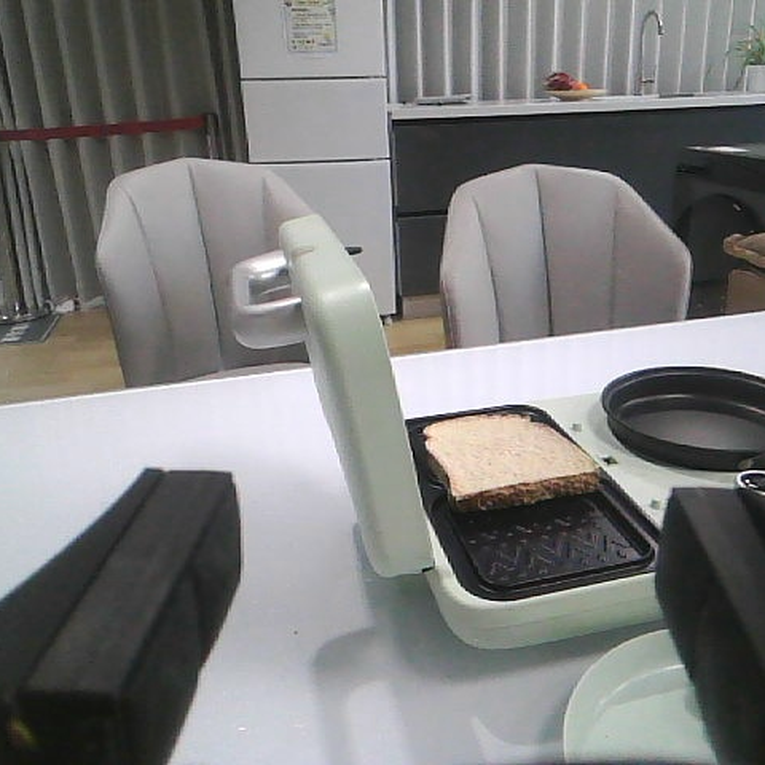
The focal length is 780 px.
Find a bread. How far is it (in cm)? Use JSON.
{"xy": [496, 461], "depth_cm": 55.5}
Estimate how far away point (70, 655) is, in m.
0.073
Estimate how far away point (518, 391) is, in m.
0.860
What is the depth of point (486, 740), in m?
0.416
